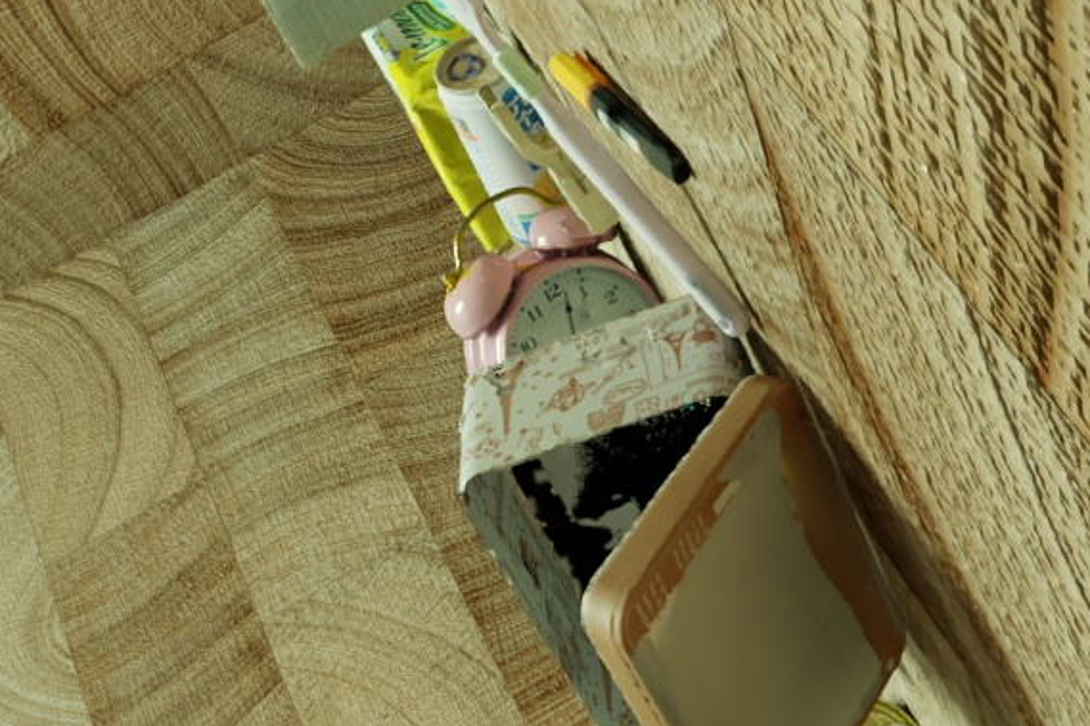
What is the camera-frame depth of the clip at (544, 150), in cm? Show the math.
Opposite edges: (490, 90), (615, 233)
True size across the view ~ 10.2 cm
Apparent size = sqrt((615 - 490)**2 + (233 - 90)**2) = 190 px
Focal length ~ 1760 px
Distance from the camera = focal length * true size / apparent size = 1760 * 10.2 / 190 = 94.5 cm
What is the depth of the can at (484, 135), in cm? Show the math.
Opposite edges: (451, 43), (536, 215)
True size across the view ~ 11.1 cm
Apparent size = sqrt((536 - 451)**2 + (215 - 43)**2) = 192 px
Distance from the camera = focal length * true size / apparent size = 1760 * 11.1 / 192 = 101.8 cm
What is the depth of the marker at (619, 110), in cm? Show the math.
Opposite edges: (554, 54), (691, 178)
True size across the view ~ 7.6 cm
Apparent size = sqrt((691 - 554)**2 + (178 - 54)**2) = 185 px
Distance from the camera = focal length * true size / apparent size = 1760 * 7.6 / 185 = 72.3 cm
